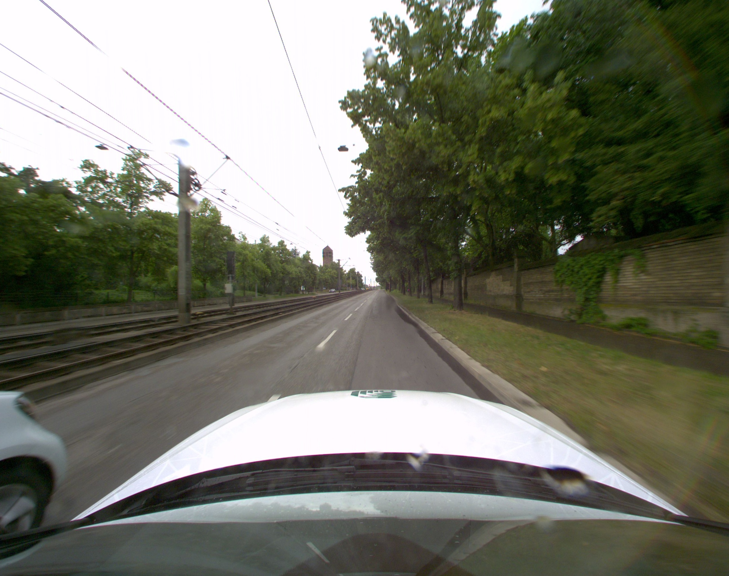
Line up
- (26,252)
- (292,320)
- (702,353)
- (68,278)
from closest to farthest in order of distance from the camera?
(702,353) → (292,320) → (26,252) → (68,278)

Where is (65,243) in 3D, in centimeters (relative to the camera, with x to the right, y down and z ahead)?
(-2022, -281, 1814)

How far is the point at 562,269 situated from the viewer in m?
10.3

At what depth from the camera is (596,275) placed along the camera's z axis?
29.3 ft

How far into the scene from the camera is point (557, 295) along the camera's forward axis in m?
11.1

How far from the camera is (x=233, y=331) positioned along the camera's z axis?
8.71 metres

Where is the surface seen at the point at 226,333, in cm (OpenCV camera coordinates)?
(-438, 143, 834)

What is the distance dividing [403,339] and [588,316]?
6498mm

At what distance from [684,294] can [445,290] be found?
2439 centimetres

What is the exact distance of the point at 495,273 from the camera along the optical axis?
17.3m

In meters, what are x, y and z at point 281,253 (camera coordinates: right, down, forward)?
(-18.88, -6.87, 58.28)

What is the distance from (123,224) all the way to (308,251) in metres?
53.3

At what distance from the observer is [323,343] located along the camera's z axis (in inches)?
297

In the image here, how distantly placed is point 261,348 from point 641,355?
25.9 feet

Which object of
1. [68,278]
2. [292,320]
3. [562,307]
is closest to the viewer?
[562,307]

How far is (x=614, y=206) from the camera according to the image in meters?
6.71

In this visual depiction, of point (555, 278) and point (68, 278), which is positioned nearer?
point (555, 278)

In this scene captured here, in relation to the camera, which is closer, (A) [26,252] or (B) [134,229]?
(A) [26,252]

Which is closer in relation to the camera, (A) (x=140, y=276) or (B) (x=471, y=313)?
(B) (x=471, y=313)

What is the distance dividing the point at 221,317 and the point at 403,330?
31.1ft

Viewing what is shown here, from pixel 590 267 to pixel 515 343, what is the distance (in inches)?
210

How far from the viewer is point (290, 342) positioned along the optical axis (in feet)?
25.1

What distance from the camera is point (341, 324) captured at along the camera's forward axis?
1099cm
